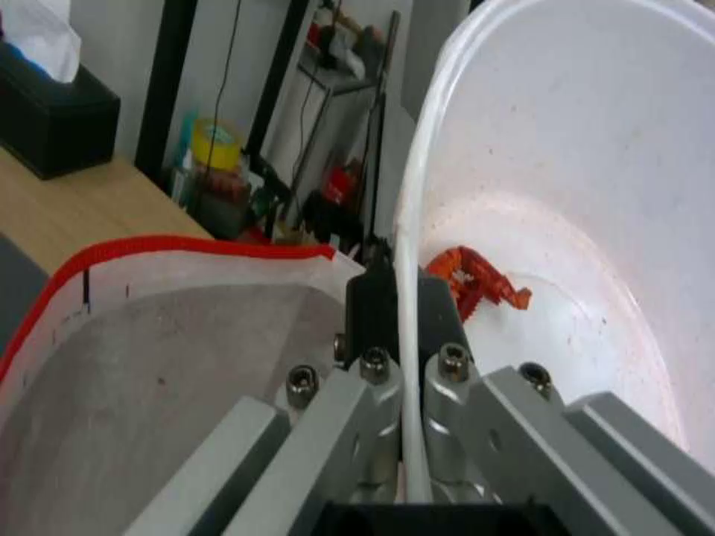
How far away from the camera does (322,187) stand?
7.484ft

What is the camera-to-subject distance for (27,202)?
0.494 metres

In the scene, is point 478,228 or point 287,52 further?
point 287,52

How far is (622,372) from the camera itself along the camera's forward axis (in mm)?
204

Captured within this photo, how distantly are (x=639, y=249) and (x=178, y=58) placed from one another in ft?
2.737

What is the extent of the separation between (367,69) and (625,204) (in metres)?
2.105

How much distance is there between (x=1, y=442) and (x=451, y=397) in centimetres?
18.4

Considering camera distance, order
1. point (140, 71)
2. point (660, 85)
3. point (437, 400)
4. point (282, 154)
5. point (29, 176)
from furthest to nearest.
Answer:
point (282, 154) → point (140, 71) → point (29, 176) → point (660, 85) → point (437, 400)

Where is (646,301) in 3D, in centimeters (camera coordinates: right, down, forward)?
(16.7, 1.5, 20.8)

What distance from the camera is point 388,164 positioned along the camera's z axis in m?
2.504

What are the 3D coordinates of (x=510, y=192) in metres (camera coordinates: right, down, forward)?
(0.087, -0.032, 0.207)

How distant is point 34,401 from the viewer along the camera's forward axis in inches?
6.32

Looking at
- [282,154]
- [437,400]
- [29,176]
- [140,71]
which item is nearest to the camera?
[437,400]

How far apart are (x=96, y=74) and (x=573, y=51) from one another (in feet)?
2.756

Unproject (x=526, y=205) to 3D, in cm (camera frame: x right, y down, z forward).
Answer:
(9.8, -2.7, 21.0)

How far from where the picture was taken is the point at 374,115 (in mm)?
2392

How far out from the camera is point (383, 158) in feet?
8.236

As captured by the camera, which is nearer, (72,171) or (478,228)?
(478,228)

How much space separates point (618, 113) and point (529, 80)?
0.054 metres

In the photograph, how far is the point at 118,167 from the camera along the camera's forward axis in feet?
2.095

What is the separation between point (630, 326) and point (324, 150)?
1.833 m

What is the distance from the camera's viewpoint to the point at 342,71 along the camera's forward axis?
182.4 cm

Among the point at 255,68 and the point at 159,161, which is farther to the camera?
the point at 255,68
